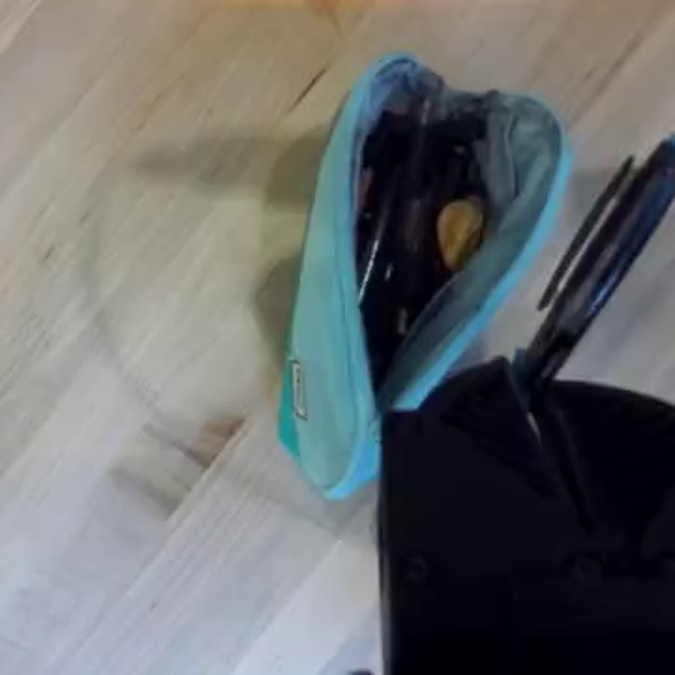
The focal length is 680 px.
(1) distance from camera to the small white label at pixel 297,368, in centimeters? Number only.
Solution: 37.3
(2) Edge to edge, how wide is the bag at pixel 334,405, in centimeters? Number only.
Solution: 10.0
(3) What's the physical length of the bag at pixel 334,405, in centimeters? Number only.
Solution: 22.5
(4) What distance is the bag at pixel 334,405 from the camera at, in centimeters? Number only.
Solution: 33.7
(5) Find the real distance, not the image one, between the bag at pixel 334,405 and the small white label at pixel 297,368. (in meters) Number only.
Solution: 0.045
